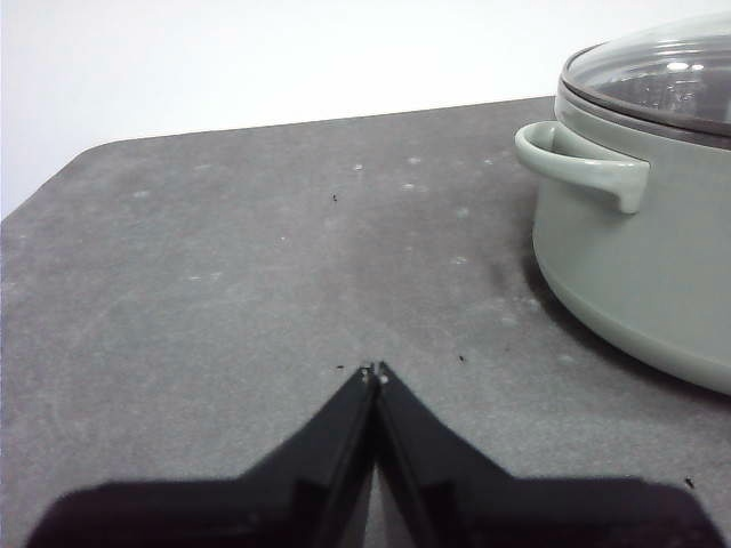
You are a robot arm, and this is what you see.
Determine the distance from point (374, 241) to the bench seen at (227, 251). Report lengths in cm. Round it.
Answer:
approximately 13 centimetres
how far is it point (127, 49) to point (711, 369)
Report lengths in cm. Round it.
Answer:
approximately 74 centimetres
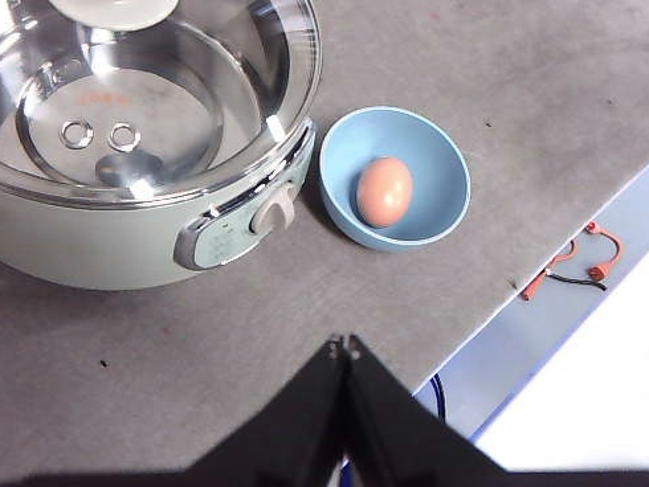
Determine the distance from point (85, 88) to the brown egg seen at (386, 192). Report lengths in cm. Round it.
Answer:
approximately 23 centimetres
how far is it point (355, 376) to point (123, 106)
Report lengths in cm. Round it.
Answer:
approximately 40 centimetres
